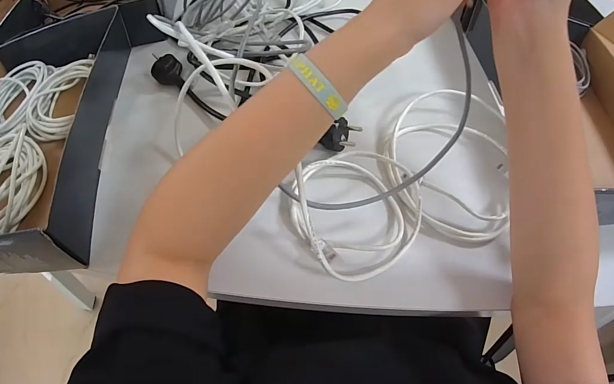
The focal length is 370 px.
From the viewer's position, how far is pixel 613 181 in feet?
1.134

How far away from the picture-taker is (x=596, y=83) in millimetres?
430

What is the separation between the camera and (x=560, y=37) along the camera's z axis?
6.89 inches

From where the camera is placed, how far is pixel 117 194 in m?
0.330

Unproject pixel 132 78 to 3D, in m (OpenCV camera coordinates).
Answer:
(-0.229, -0.149, 0.423)

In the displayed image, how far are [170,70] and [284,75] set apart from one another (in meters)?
0.243

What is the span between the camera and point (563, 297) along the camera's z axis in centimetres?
21.7

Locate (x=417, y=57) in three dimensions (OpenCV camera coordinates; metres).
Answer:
(0.140, -0.173, 0.432)

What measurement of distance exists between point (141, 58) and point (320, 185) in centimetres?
31.7

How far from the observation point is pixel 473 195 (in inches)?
13.53

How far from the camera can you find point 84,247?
0.961 ft

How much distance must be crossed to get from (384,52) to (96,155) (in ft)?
1.021

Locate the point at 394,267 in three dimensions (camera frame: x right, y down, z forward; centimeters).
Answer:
(7.7, 6.7, 31.1)

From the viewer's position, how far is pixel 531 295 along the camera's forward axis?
240mm

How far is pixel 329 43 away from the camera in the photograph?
20.5 cm
